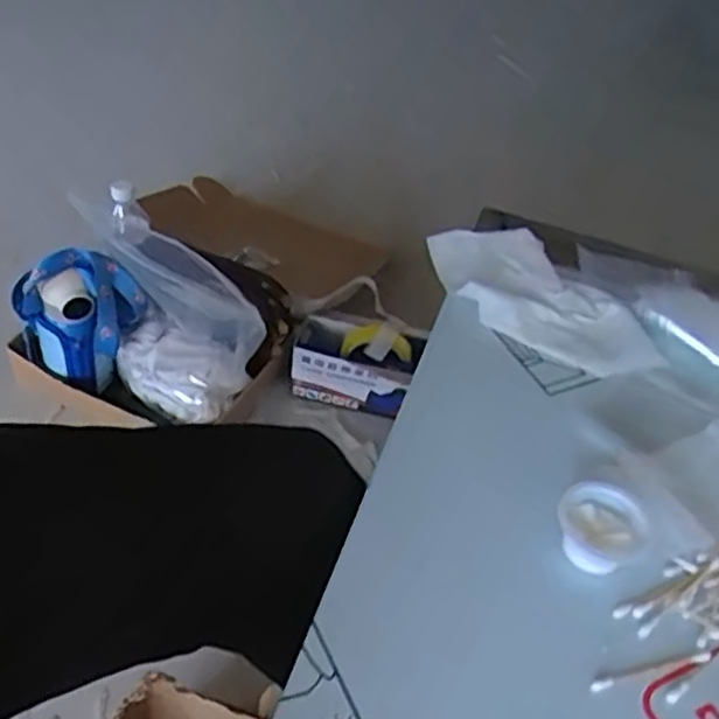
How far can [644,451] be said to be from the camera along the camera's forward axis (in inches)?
19.40

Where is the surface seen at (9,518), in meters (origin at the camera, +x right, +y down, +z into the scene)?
(-0.204, 0.093, 0.440)

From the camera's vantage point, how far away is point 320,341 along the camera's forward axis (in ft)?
3.56

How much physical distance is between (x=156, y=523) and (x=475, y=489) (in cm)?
20.4

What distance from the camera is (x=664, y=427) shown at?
509 mm

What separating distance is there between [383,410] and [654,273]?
0.50 metres

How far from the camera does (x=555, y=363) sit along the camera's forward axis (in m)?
0.56

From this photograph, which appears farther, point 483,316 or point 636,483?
point 483,316

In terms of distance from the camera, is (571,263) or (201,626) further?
(571,263)

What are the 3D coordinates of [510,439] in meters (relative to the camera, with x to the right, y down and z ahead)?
(0.104, 0.055, 0.519)

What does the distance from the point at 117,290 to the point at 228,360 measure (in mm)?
163

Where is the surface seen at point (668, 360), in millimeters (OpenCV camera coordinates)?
(236, 0, 576)

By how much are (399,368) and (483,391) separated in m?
0.49

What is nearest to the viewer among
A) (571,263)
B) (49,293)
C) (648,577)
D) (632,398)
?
(648,577)

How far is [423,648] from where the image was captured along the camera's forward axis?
41.5 centimetres

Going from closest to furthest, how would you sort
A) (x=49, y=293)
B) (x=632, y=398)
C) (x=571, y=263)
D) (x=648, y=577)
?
(x=648, y=577)
(x=632, y=398)
(x=571, y=263)
(x=49, y=293)

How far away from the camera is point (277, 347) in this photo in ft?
3.39

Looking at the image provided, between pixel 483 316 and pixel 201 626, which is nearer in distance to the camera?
pixel 201 626

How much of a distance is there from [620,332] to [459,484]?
0.19 meters

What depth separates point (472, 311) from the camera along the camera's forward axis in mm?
591

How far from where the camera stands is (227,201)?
54.19 inches

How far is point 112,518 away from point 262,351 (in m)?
0.55

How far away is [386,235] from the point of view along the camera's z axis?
60.05 inches
